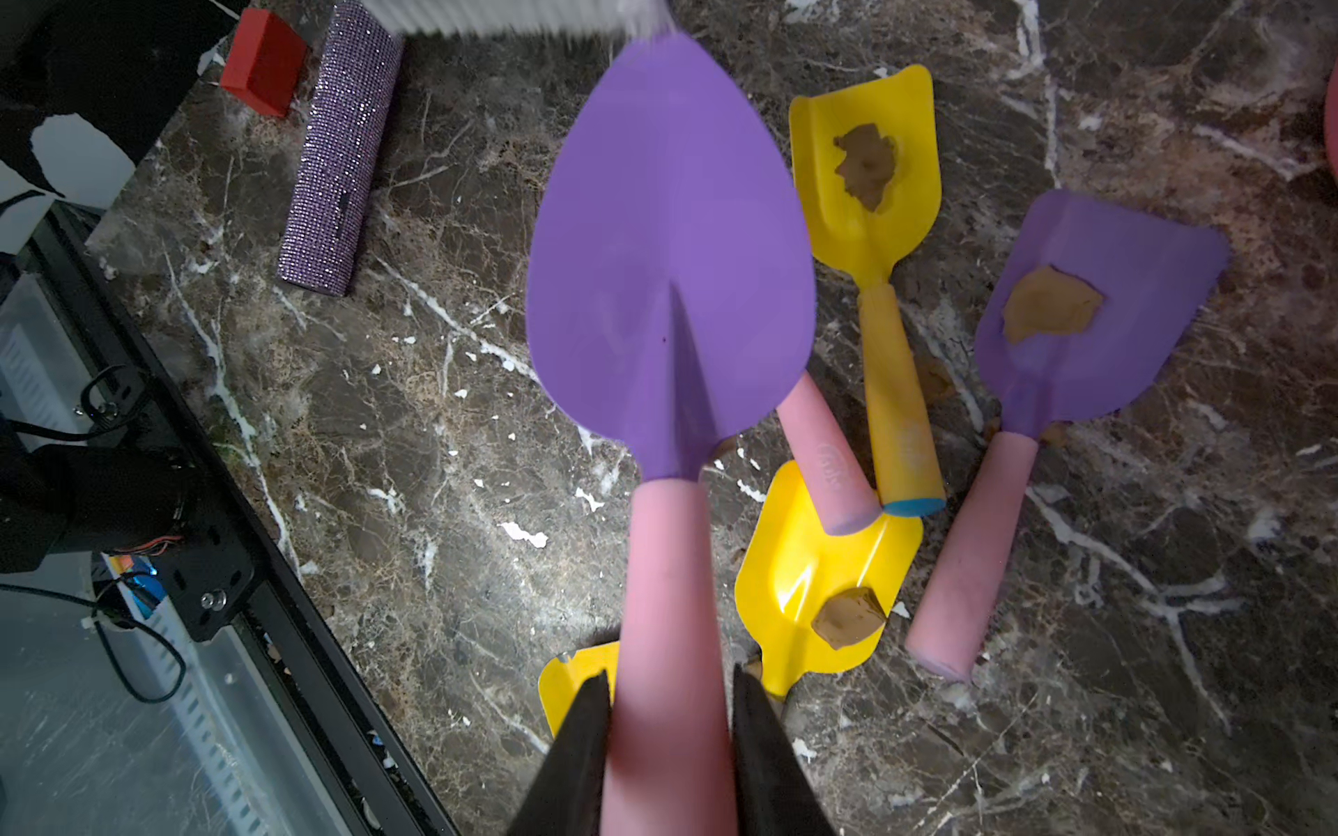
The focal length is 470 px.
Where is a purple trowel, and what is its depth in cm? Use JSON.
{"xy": [670, 239], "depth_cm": 10.5}
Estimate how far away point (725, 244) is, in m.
0.104
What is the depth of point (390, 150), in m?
0.333
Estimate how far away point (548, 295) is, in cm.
10.6
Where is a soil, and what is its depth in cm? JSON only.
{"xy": [865, 167], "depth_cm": 23.5}
